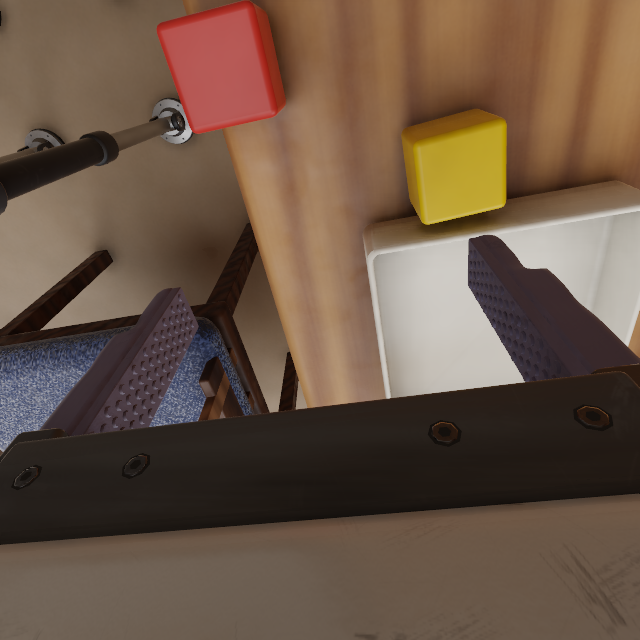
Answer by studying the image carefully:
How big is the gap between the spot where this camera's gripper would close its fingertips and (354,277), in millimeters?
165

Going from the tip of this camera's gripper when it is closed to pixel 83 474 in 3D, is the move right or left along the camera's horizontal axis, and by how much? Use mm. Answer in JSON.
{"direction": "left", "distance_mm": 41}

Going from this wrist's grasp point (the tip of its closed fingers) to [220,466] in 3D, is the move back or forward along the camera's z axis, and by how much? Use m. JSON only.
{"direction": "back", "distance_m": 0.091}

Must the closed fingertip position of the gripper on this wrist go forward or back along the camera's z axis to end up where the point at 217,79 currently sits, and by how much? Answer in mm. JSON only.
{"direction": "forward", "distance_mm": 44}

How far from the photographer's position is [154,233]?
1083 millimetres

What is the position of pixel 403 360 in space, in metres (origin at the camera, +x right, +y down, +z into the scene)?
(0.077, 0.037, 0.356)

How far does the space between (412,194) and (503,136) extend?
0.202 feet

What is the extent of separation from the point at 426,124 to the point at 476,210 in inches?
2.46

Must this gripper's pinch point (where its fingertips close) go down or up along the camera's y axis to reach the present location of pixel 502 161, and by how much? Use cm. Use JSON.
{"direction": "up", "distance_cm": 7.4}

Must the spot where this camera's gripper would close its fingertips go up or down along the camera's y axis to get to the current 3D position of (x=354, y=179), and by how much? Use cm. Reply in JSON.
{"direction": "up", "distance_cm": 8.5}

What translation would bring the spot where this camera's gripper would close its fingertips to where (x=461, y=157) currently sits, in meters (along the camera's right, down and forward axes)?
(0.077, -0.076, 0.061)

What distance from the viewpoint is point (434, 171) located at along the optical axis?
0.218 meters

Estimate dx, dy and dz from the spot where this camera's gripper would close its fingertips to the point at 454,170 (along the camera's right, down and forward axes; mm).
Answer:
(75, -71, 65)

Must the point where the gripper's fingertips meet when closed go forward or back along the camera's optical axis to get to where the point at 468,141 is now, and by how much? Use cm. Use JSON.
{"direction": "forward", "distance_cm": 5.7}

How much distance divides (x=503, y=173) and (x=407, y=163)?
0.058m

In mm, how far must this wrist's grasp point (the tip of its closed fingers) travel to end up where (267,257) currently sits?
165

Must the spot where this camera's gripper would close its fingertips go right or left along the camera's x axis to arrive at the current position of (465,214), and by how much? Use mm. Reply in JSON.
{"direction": "right", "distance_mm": 86}

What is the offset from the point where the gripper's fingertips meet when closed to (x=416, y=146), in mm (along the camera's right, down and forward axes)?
(52, -82, 60)

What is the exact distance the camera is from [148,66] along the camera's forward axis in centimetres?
86.1

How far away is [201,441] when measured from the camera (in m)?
0.066
